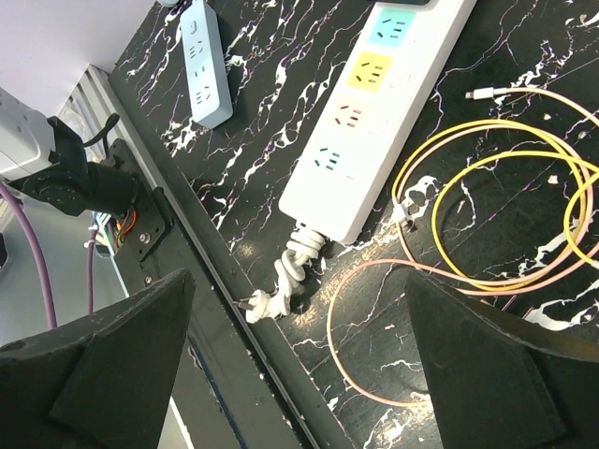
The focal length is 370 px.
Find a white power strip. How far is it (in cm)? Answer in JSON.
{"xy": [404, 46], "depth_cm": 30.7}
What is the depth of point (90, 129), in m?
0.603
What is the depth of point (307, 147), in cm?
34.3
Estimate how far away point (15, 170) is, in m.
0.365
